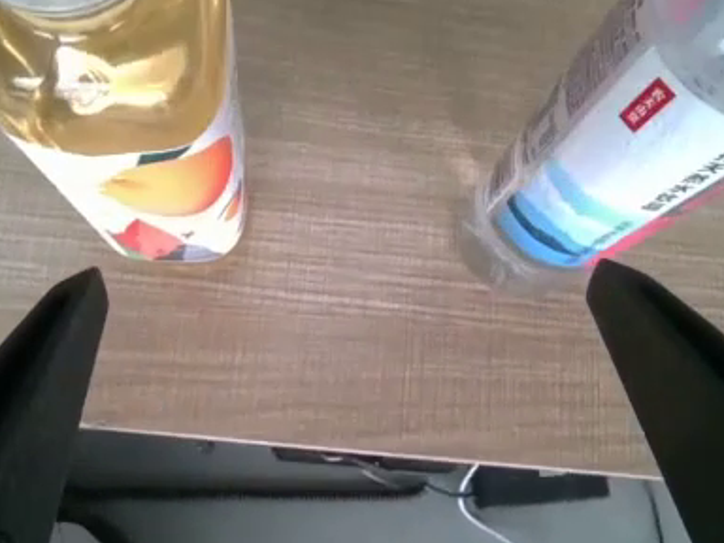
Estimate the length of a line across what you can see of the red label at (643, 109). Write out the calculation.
Physical size ≈ 1.3 cm
Opposite edges: (627, 126), (666, 87)
Apparent size = √((666 - 627)² + (126 - 87)²) = 55 px
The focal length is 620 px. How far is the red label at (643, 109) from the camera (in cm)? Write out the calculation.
Distance from the camera = focal length × physical size / apparent size = 620 × 1.3 / 55 = 14.7 cm
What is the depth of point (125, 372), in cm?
26.9
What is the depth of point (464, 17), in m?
0.325
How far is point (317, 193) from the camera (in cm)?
29.3
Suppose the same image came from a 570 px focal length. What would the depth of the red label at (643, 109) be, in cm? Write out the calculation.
Distance from the camera = focal length × physical size / apparent size = 570 × 1.3 / 55 = 13.5 cm
